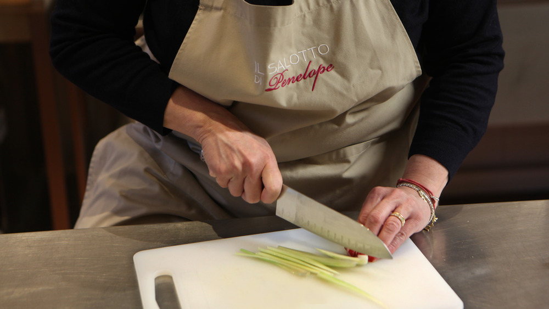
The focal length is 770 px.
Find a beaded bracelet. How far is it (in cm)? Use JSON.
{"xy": [424, 197], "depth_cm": 102.1}
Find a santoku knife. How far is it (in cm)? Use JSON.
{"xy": [329, 224], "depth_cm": 95.5}
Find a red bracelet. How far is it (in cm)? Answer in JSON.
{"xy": [422, 187], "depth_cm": 103.1}
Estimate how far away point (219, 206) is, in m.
1.142
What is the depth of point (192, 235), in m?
1.016
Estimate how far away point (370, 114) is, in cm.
107.9
